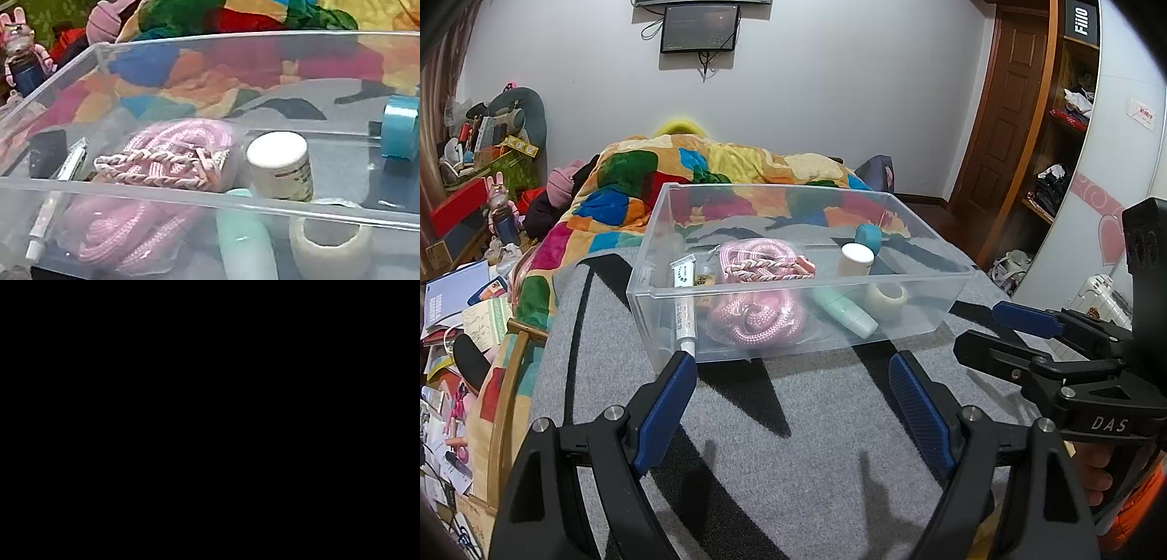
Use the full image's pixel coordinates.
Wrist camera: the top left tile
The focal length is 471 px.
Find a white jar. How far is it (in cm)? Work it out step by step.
Location: (281, 164)
Edge pixels: (246, 166), (310, 166)
Size in the image = 310 − 246 = 64 px
Actual size ≈ 2.9 cm
Distance = focal length × actual size / size in the image = 471 × 2.9 / 64 = 21.3 cm
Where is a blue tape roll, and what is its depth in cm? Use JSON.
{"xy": [401, 127], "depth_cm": 25.1}
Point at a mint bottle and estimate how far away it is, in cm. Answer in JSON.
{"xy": [246, 255], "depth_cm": 17.9}
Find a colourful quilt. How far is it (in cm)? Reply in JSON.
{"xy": [379, 4], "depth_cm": 76.6}
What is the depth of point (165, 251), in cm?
19.6
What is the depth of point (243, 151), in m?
0.312
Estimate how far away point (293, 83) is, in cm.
29.5
